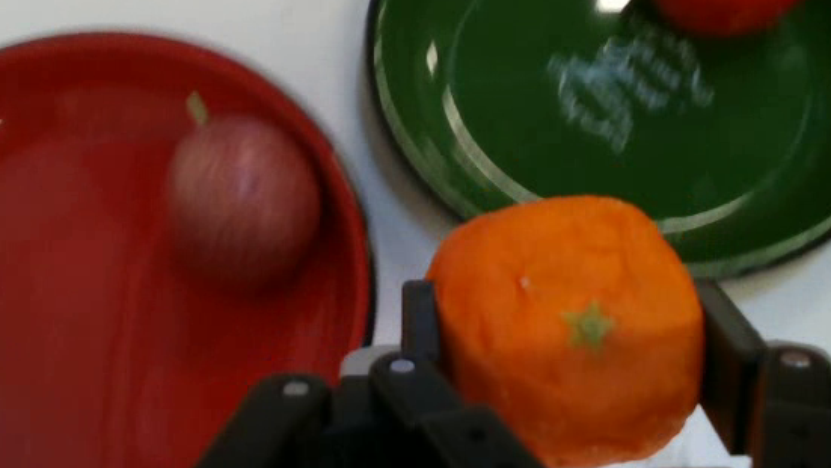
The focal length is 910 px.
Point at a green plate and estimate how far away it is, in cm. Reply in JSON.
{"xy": [513, 76], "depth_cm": 41.2}
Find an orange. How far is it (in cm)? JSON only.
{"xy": [569, 326], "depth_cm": 15.4}
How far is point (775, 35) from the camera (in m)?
0.41
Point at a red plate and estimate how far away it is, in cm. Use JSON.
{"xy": [30, 408], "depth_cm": 36.5}
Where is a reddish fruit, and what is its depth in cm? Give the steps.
Location: (243, 201)
Opposite edges: (235, 286), (252, 117)
Size in pixels = √((252 − 235)² + (286 − 117)²) = 170 px
Physical size ≈ 6.6 cm
Depth = focal length × physical size / size in pixels = 910 × 6.6 / 170 = 35.3 cm
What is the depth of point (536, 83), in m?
0.41
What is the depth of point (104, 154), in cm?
41.2
